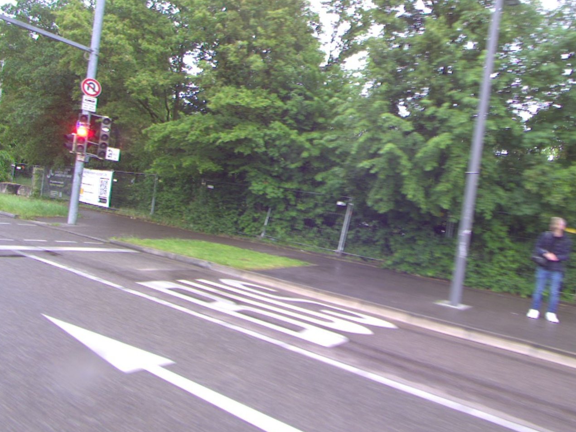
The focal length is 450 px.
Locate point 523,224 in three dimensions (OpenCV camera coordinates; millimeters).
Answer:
(6168, 215, 11033)

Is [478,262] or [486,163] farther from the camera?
[478,262]

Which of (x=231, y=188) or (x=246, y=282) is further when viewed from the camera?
(x=231, y=188)

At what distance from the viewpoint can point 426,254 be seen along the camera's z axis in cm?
1225

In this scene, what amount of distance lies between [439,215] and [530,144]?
2.82m

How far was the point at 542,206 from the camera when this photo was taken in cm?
1087

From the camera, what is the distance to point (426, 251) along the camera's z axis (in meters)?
12.3

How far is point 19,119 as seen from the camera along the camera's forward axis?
72.3ft

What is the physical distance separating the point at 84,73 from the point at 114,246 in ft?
29.7

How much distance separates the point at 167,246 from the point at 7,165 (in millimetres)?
33668

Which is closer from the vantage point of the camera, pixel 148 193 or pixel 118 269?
pixel 118 269

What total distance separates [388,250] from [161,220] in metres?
10.7

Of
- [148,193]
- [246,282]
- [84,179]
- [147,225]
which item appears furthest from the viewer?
[84,179]

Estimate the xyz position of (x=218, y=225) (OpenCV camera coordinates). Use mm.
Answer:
(-2614, 340, 17736)

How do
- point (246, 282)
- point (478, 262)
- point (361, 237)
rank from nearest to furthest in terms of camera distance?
1. point (246, 282)
2. point (478, 262)
3. point (361, 237)

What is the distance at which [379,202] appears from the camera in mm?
12014

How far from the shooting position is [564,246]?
7.80m

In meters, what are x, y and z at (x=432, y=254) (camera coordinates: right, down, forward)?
(4.23, 1.09, 12.65)

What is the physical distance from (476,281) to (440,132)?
384 cm

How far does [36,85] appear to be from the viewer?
21537 millimetres

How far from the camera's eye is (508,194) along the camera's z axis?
426 inches

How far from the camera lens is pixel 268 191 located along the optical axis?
1568cm

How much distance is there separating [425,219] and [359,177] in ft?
13.6
